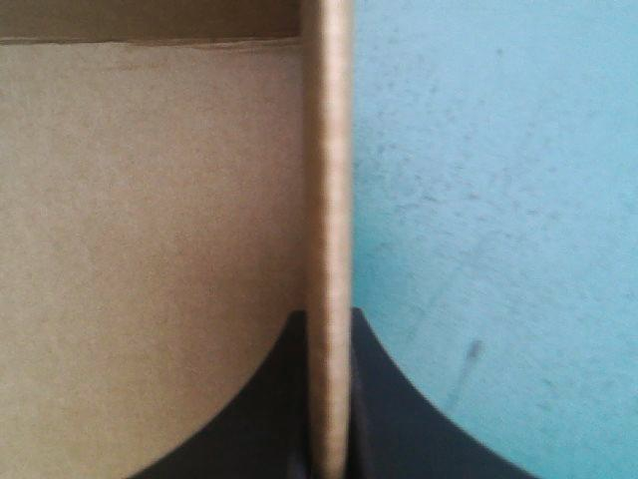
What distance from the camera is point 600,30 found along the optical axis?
231mm

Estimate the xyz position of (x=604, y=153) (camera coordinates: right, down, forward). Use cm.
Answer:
(13.6, -3.0, 23.5)

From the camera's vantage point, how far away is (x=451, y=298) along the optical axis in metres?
0.241

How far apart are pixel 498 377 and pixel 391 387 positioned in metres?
0.184

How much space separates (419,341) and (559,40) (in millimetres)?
157

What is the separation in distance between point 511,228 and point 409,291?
0.058 metres

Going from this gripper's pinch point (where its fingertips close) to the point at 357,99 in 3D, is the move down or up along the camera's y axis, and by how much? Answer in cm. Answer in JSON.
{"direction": "up", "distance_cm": 8.8}

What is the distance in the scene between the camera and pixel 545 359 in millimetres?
242

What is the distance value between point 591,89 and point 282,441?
9.08 inches

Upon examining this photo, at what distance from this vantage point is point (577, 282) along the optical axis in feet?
0.787

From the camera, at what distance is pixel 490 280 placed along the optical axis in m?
0.240

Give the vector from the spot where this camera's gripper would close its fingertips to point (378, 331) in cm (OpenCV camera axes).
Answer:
(2.8, 2.5, 12.1)

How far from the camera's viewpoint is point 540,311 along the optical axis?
0.241 metres

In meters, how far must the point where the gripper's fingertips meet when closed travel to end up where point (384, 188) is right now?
0.129

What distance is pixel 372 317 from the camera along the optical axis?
24.3cm

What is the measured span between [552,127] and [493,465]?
20.8 cm

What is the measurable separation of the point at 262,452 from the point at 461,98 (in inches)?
8.08

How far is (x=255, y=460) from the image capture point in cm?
6.3

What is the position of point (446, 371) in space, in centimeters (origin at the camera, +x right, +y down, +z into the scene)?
(6.3, 7.6, 24.3)

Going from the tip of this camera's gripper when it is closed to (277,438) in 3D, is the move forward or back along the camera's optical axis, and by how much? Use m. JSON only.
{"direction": "back", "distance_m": 0.054}

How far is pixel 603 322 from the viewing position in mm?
241

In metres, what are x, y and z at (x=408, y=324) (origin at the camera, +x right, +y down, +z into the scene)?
(0.044, 0.053, 0.243)
